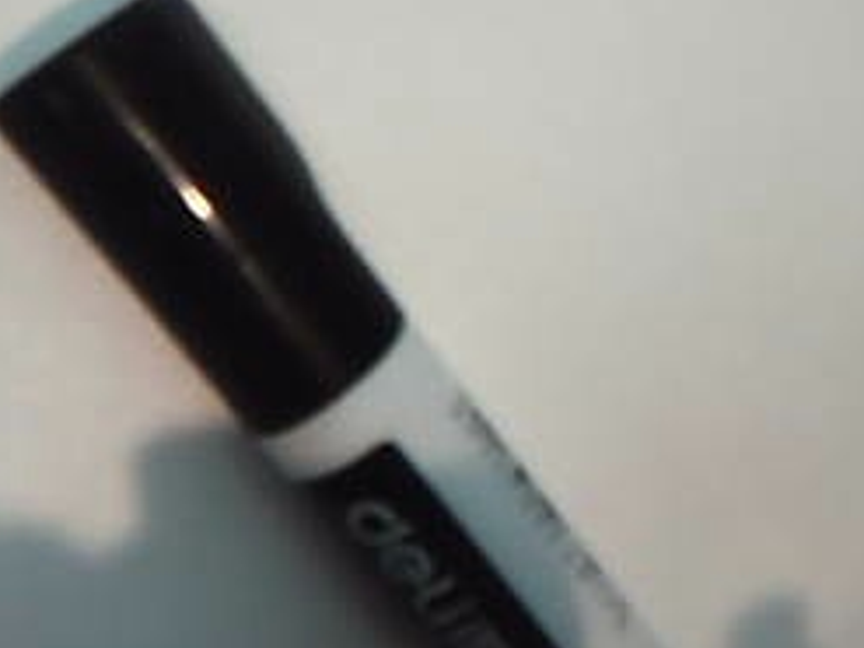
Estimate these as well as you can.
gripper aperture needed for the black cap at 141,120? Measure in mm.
~15 mm.
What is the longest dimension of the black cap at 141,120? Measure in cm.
~3.5 cm.
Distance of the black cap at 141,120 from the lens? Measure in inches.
~4.3 in.
